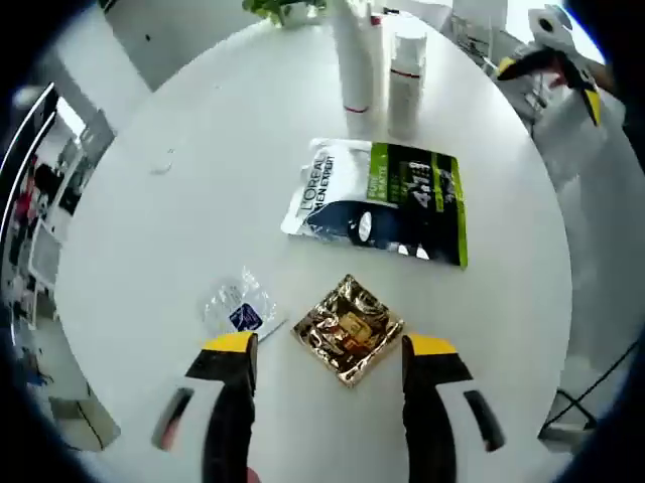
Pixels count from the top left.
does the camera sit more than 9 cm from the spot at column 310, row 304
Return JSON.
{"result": true}
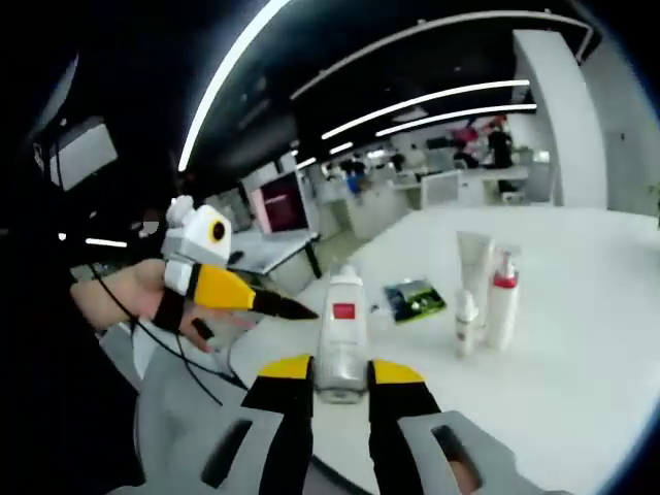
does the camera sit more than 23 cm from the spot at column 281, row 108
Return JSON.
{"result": true}
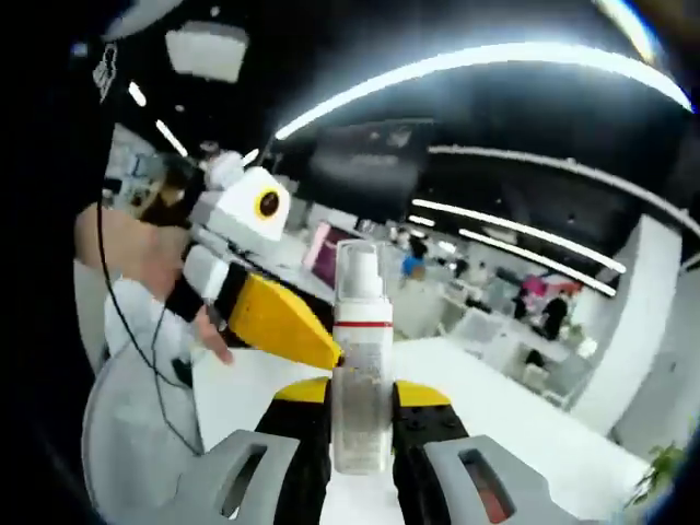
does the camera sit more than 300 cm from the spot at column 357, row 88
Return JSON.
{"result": false}
